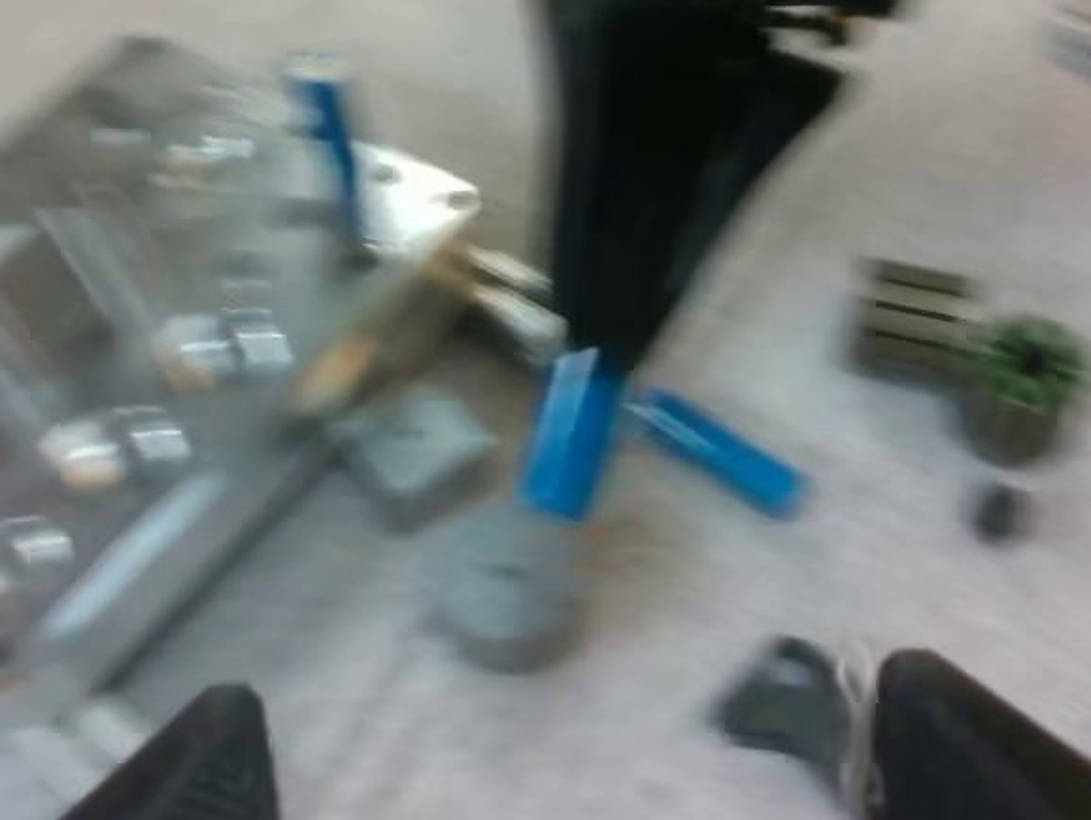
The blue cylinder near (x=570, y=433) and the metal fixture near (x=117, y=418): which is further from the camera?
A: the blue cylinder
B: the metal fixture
B
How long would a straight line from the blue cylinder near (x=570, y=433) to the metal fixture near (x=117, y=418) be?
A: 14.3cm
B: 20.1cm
B
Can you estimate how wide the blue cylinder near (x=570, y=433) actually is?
1.6cm
